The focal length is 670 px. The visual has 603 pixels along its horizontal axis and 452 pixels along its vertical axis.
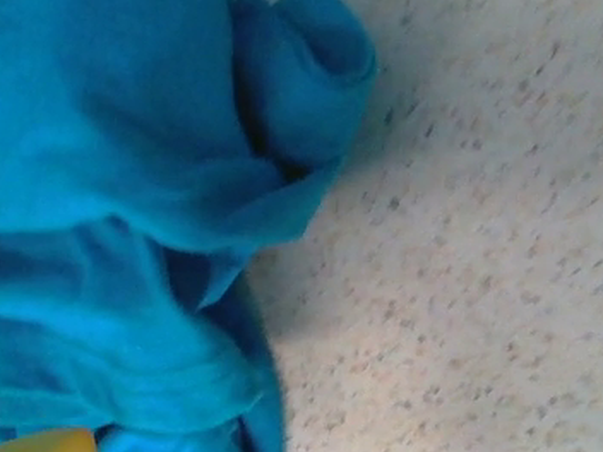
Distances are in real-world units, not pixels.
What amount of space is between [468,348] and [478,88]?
8.8 centimetres

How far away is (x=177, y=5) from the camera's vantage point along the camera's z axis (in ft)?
0.612

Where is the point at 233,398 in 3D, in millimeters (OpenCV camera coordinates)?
(-20, 51, 201)

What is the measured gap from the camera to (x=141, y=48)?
175 mm

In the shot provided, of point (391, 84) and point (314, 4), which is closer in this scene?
point (314, 4)

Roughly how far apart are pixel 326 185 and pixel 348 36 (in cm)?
4.8

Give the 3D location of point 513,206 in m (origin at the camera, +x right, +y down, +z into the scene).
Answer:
(0.069, -0.006, 0.215)

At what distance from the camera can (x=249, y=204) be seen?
0.172 m

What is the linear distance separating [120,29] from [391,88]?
0.335 feet

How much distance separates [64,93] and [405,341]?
131mm

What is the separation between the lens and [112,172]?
0.526 ft

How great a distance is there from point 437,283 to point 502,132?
0.055 meters

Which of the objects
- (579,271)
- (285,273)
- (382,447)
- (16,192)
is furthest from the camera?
(285,273)

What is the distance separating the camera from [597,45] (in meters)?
0.209

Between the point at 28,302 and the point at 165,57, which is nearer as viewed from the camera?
the point at 165,57

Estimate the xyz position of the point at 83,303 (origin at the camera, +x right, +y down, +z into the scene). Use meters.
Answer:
(-0.061, 0.022, 0.194)

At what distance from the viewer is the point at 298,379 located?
0.241 m

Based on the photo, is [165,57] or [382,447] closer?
[165,57]

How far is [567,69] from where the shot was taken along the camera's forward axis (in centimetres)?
21.2

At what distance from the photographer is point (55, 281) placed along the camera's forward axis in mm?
202

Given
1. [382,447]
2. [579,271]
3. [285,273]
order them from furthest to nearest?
1. [285,273]
2. [382,447]
3. [579,271]

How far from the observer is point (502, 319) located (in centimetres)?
21.2

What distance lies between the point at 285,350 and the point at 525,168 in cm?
10.6
